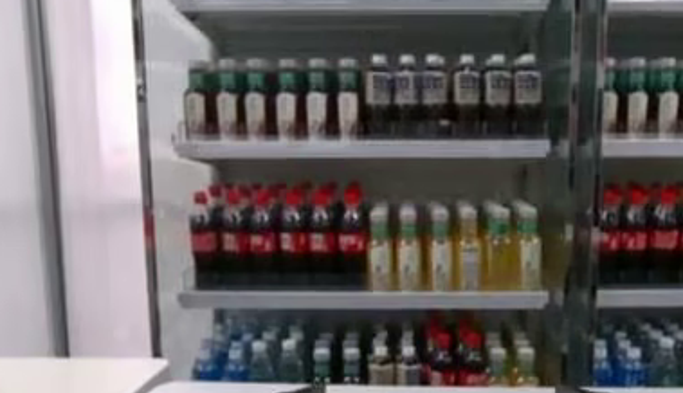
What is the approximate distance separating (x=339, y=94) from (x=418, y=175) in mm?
396

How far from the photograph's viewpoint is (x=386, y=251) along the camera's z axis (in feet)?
4.614

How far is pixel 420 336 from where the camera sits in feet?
5.014

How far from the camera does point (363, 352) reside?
152.6cm

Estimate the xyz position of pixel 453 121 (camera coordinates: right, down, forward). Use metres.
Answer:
(0.274, -0.179, 1.437)

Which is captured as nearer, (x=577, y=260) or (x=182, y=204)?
(x=577, y=260)

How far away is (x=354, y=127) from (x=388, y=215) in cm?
22.4

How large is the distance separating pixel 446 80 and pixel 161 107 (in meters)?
0.657

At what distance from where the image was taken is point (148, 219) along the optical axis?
53.23 inches

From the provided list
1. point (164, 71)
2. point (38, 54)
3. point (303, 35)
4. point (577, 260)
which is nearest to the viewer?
point (577, 260)

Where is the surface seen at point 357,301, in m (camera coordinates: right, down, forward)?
(0.041, 0.249, 1.383)

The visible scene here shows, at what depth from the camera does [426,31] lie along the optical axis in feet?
5.192

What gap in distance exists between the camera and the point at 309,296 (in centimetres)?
138.6

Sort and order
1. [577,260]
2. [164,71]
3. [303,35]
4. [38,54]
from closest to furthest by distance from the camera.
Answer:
[577,260], [164,71], [303,35], [38,54]

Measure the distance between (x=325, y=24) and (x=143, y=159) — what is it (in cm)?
56.4

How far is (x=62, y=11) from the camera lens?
2.171 meters

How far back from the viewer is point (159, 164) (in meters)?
1.404

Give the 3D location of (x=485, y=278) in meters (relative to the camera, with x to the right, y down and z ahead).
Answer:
(0.353, 0.199, 1.404)

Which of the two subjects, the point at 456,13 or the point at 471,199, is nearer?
the point at 456,13

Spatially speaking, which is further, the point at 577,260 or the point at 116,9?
the point at 116,9

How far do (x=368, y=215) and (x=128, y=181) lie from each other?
109.9 centimetres

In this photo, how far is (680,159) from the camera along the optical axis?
5.237ft

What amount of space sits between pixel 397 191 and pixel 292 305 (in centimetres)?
49.1
